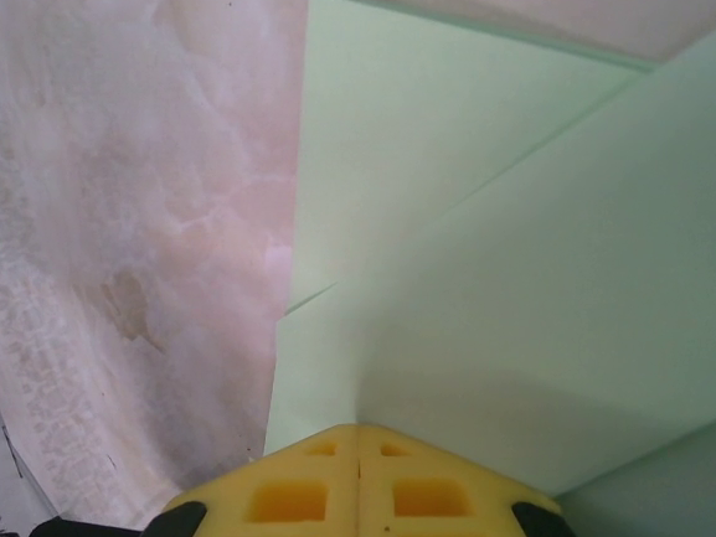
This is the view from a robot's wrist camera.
**Question:** Measured from the camera, is the folded paper at pixel (x=523, y=273) farther than the surface at (x=223, y=423)?
**Answer:** nope

**Question:** What's the depth to the surface at (x=232, y=323) (cm)?
**Answer:** 11.8 centimetres

**Question:** Is the surface at (x=128, y=218) further away from the camera than the surface at (x=624, y=238)?
**Answer:** yep

**Question:** I'd like the distance from the camera to the surface at (x=519, y=118). [cm]
**Answer:** 5.7 centimetres

